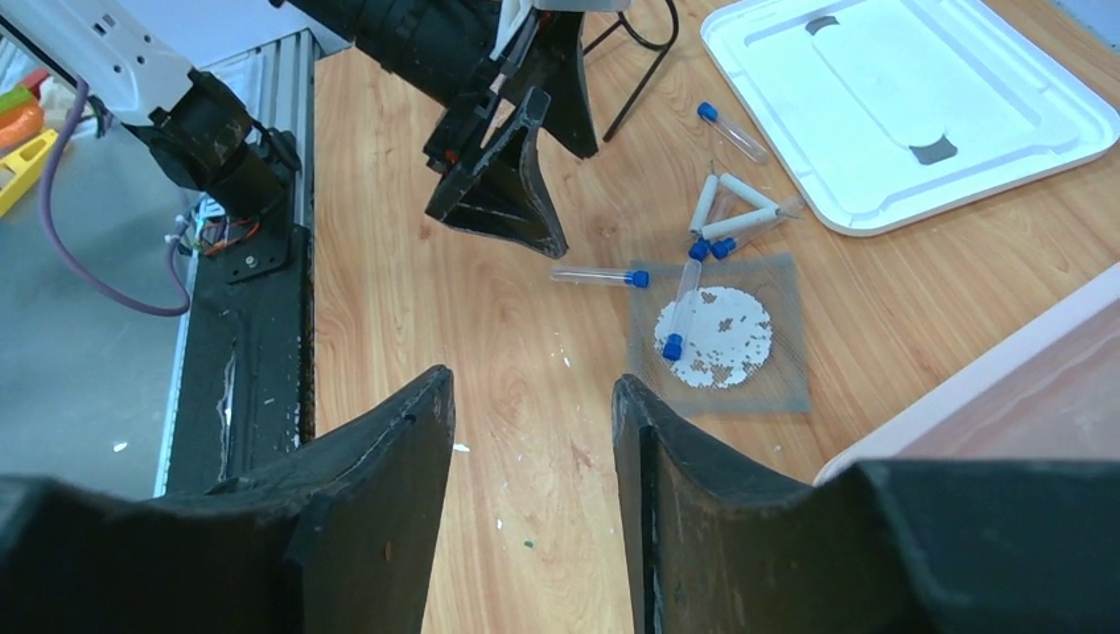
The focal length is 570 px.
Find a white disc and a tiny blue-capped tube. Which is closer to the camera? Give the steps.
White disc: pixel (729, 337), depth ~ 40.8 cm
Tiny blue-capped tube: pixel (733, 132), depth ~ 49.8 cm
Depths: 40.8 < 49.8
Closer: white disc
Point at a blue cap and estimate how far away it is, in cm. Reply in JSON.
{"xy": [674, 344], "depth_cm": 40.7}
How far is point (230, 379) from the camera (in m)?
0.496
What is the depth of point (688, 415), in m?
0.390
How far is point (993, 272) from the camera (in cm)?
38.8
